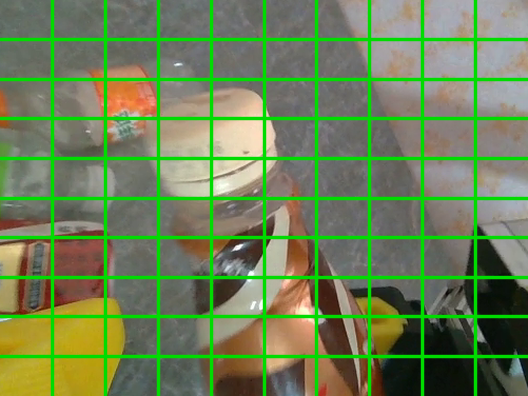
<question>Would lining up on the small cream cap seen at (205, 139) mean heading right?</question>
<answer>No.</answer>
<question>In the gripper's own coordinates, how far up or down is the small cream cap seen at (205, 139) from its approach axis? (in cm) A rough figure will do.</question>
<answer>up 3</answer>
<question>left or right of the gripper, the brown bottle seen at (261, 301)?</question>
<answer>left</answer>
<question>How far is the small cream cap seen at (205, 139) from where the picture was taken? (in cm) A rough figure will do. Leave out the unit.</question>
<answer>10</answer>
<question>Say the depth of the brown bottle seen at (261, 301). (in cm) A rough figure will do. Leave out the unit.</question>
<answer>11</answer>
